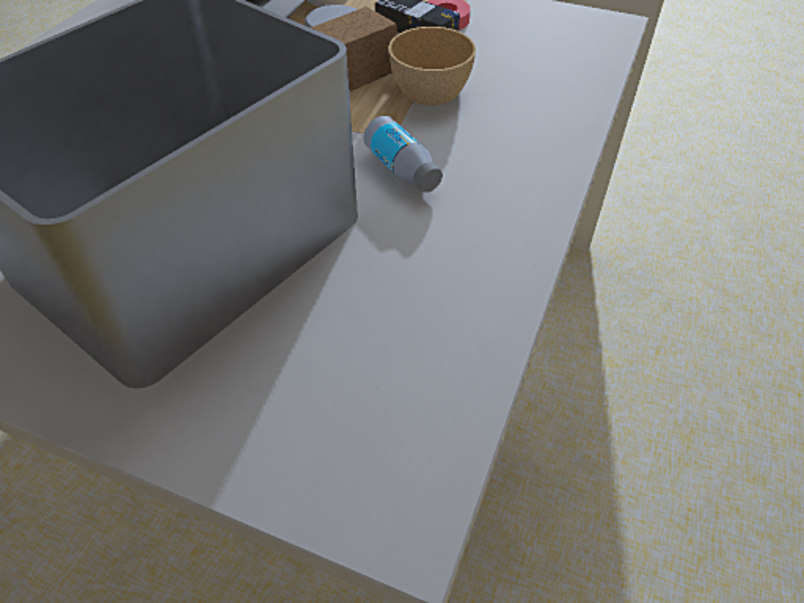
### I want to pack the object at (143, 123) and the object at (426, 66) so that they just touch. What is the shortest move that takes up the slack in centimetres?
18.3 centimetres

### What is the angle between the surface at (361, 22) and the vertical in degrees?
90 degrees

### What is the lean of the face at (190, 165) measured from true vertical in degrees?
0 degrees

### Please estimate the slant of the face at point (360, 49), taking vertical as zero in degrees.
0 degrees

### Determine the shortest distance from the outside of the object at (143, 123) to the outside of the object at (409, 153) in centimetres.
5.8 centimetres

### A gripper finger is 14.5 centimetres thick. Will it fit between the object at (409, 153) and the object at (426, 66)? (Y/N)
N

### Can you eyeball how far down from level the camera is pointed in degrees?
49 degrees

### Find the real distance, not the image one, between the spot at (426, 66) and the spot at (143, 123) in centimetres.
38.2 centimetres

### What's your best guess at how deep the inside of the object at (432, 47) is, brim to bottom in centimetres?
5.0 centimetres

